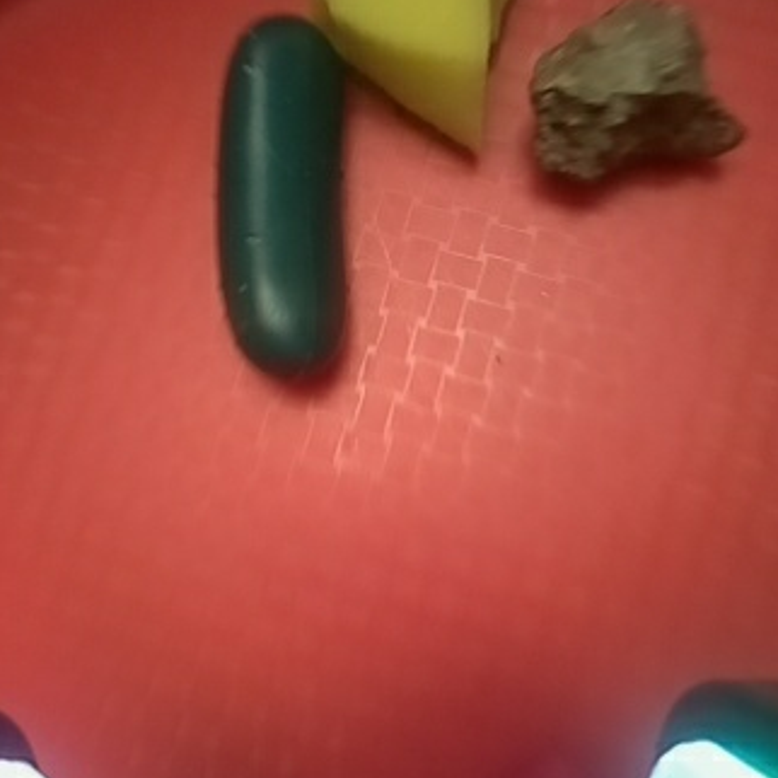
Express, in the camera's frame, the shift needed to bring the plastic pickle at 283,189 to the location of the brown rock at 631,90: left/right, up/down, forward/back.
right: 0.062 metres; up: 0.012 metres; back: 0.017 metres
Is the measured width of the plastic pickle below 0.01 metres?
no
